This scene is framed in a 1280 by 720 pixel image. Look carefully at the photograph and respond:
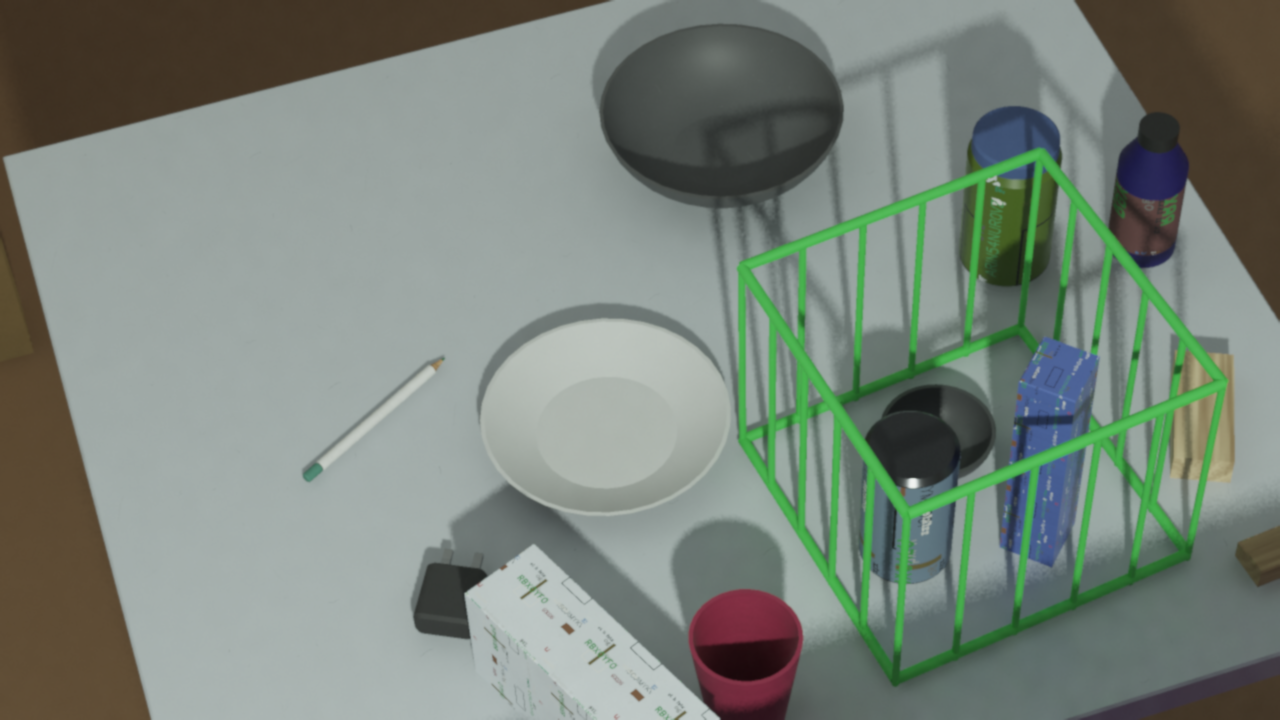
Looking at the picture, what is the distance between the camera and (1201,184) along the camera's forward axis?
131.22 inches

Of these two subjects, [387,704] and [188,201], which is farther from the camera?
[188,201]

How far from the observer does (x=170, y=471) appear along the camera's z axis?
6.732 ft

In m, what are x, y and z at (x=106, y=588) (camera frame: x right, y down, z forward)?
(-0.577, 0.247, 3.011)

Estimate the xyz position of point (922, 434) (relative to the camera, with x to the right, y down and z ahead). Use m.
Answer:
(0.193, 0.051, 1.897)

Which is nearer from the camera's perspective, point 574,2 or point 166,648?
point 166,648

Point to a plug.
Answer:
(447, 597)

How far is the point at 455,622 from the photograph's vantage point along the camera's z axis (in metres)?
1.93

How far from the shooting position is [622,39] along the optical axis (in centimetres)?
232.4

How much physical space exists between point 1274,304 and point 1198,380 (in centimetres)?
121.5

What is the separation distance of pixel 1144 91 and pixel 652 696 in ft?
6.00

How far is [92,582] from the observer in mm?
3017

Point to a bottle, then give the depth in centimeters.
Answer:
(1150,191), 208.0 centimeters

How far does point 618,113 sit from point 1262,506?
1.963 ft

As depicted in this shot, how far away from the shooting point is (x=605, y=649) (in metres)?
1.82

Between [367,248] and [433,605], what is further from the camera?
[367,248]

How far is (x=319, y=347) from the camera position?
2123 millimetres

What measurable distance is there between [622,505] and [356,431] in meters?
0.21

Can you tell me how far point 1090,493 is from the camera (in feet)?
6.04
